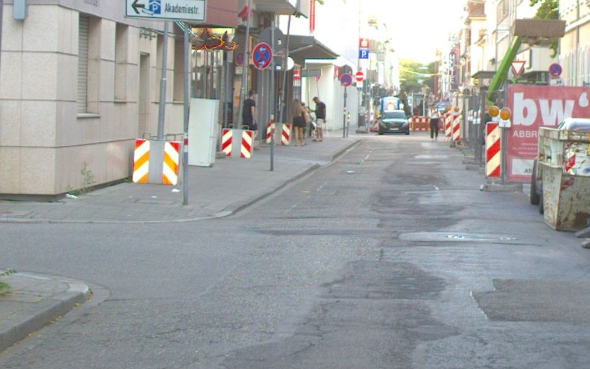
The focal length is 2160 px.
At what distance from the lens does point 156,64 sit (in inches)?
1541

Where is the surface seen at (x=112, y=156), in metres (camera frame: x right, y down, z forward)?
(-3.26, -0.51, 38.53)

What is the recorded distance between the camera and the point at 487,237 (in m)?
22.0

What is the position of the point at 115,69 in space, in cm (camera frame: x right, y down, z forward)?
(-291, -185, 3495)

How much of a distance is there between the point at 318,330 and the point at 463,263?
567 cm

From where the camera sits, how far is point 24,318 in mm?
14012

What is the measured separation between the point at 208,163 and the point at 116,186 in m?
7.02

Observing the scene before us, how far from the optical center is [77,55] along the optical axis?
30.7 meters

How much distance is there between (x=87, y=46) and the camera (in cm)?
3159

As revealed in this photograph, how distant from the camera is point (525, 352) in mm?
12714

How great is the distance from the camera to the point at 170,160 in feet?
126

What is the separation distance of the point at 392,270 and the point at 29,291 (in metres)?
3.91

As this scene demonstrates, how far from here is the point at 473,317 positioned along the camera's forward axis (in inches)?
583

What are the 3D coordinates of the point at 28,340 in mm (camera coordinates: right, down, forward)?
(-1677, 973, 13620)

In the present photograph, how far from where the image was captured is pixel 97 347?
12906mm
